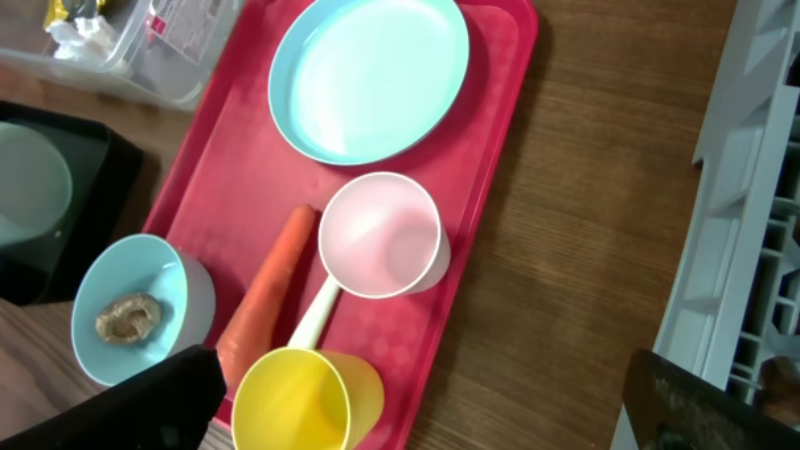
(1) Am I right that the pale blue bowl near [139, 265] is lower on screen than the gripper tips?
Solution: no
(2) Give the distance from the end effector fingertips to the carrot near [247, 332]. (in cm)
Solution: about 27.0 centimeters
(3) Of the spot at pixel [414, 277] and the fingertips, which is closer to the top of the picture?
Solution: the spot at pixel [414, 277]
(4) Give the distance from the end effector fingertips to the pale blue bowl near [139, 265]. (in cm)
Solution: about 38.1 centimeters
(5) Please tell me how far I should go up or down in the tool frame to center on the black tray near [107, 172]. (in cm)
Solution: down 6.5 centimeters
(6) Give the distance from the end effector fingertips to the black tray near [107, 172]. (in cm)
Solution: about 43.8 centimeters
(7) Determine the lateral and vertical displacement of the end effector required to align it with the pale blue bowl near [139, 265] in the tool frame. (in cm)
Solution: left 25.2 centimeters; down 13.2 centimeters
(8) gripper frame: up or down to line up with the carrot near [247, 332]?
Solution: down
